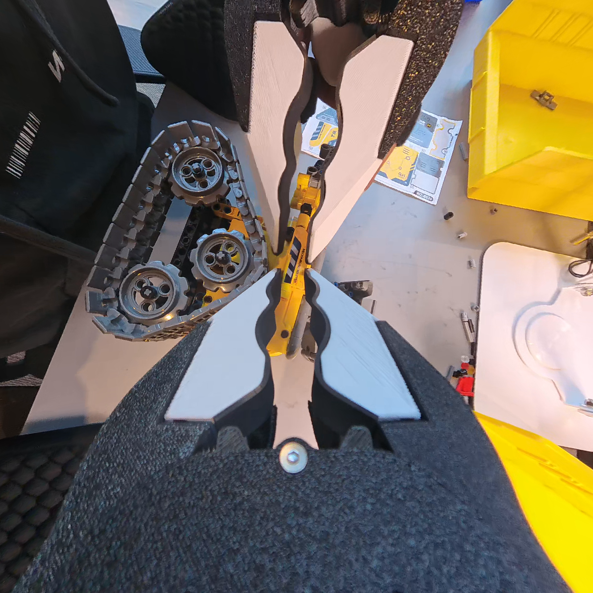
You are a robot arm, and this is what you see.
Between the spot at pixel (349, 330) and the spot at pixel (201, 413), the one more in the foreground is the spot at pixel (201, 413).
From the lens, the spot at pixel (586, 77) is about 331 millimeters away.
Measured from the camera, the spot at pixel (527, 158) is 234 millimeters away.
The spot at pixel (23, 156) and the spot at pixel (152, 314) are 161 millimeters apart.
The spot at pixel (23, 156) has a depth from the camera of 175 millimeters.
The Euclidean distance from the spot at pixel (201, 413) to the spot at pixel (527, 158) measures 336 millimeters.
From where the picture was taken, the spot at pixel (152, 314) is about 137 millimeters away.
